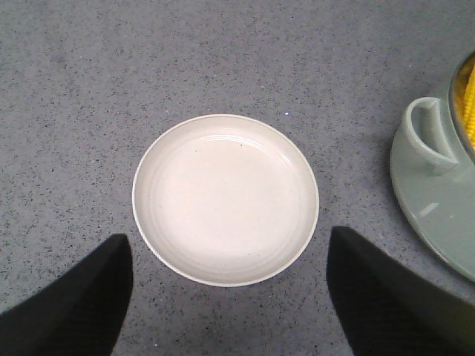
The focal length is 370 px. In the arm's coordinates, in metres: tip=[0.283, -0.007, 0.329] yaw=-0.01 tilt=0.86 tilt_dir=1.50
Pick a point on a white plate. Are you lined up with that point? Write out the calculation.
White plate: pixel (225, 192)
Where the gripper would land if it went straight down: (202, 320)
Gap right in the picture ≈ 0.022 m
Gap up in the picture ≈ 0.127 m
Picture right, in the arm's axes = (cos(yaw), sin(yaw)) = (cos(-0.01), sin(-0.01)) = (1.000, -0.010)
Picture up, in the arm's axes = (-sin(yaw), cos(yaw)) = (0.010, 1.000)
Move = gap right × picture right + gap up × picture up = 0.022 × (1.000, -0.010) + 0.127 × (0.010, 1.000) = (0.023, 0.127) m
New position = tip + move = (0.283, -0.007) + (0.023, 0.127) = (0.306, 0.120) m
Distance to move = √(0.023² + 0.127²) = 0.129 m
Lined up (within 0.02 m)? 0.129 ≥ 0.02, so no
